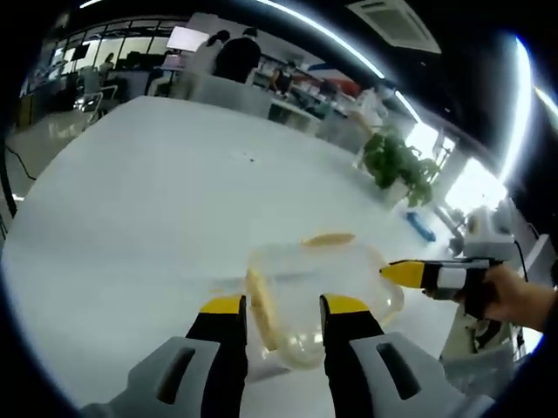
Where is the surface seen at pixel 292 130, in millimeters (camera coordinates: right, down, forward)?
(49, -481, 1040)

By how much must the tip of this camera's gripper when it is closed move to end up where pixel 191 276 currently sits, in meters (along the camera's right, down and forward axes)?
(-0.096, 0.020, 0.046)

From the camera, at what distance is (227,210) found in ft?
0.898

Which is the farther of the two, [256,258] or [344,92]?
[344,92]

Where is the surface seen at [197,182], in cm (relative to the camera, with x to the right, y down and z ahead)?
(-14.9, -4.8, 29.2)

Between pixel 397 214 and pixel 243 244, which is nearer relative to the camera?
pixel 243 244

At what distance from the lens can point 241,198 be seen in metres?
0.311

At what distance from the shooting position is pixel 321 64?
3.988 m

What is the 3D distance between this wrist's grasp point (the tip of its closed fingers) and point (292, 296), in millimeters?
97

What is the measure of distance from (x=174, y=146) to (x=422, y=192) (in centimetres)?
88.6

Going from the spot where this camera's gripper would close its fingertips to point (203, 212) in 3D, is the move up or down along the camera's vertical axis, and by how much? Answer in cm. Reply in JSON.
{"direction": "up", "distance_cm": 4.7}

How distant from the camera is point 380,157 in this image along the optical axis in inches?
25.05

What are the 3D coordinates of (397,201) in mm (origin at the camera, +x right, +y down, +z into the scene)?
(447, -34, 636)

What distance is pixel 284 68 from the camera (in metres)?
3.100

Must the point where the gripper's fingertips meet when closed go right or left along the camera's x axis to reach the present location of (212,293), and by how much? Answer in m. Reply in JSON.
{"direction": "left", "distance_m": 0.072}

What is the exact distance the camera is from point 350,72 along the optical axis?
398.5 cm

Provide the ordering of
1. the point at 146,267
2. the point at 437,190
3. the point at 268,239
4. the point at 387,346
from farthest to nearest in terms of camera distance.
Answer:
the point at 437,190 > the point at 268,239 > the point at 146,267 > the point at 387,346

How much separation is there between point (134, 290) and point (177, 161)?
26.5 cm

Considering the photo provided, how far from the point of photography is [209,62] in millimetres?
2585

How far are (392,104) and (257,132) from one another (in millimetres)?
5985

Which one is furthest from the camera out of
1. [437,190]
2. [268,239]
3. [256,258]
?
[437,190]

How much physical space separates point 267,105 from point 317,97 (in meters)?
4.625

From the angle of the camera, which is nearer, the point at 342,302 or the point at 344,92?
the point at 342,302

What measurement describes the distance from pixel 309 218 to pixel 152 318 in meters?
0.302

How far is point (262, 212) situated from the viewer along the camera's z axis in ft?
1.006

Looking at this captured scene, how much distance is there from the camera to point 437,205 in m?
3.544
